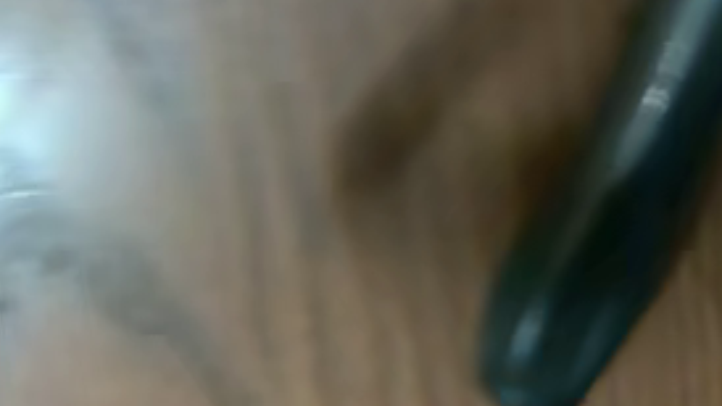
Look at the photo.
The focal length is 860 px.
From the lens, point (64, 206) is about 5.6 inches away.
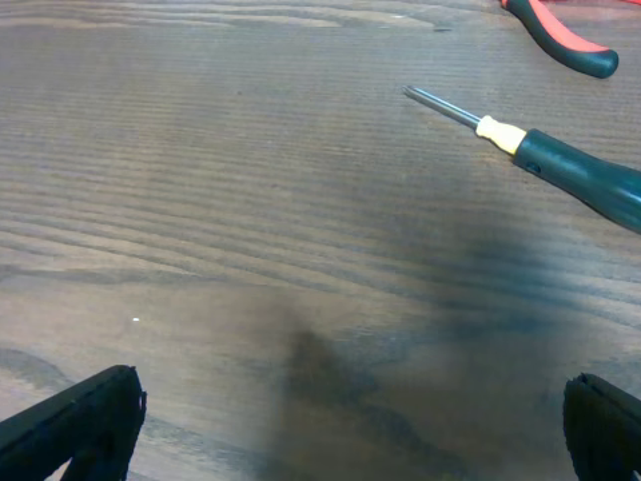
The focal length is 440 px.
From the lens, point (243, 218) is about 8.8 inches away.
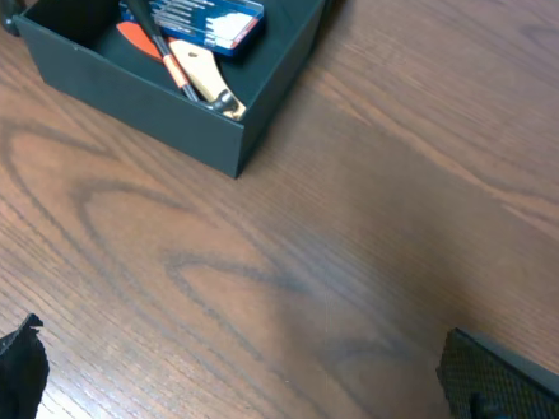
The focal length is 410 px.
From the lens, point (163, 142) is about 14.2 inches away.
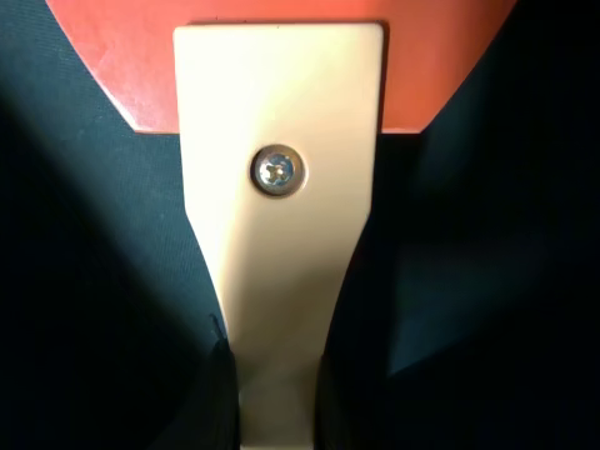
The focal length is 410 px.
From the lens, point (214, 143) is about 2.6 inches away.
